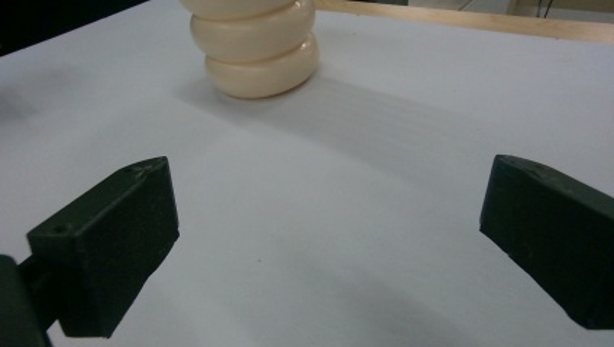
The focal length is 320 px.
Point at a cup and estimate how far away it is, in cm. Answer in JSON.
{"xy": [254, 49], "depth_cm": 23.4}
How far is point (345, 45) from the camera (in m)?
0.32
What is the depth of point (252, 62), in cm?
24.4
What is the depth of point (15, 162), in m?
0.25
